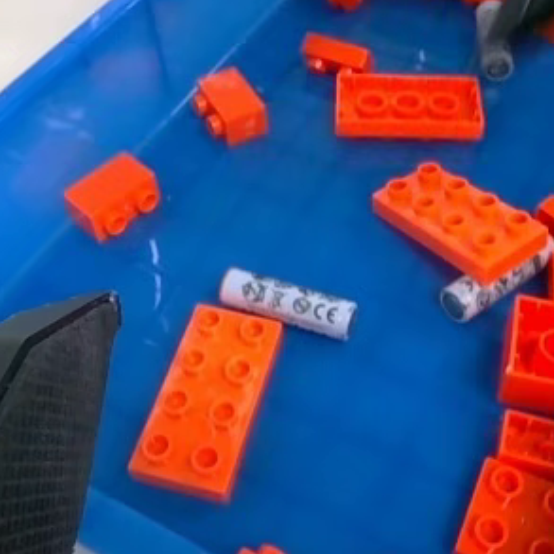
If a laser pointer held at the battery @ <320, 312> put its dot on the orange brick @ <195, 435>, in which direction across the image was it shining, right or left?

left

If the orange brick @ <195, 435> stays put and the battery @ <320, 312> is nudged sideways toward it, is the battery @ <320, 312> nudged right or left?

left

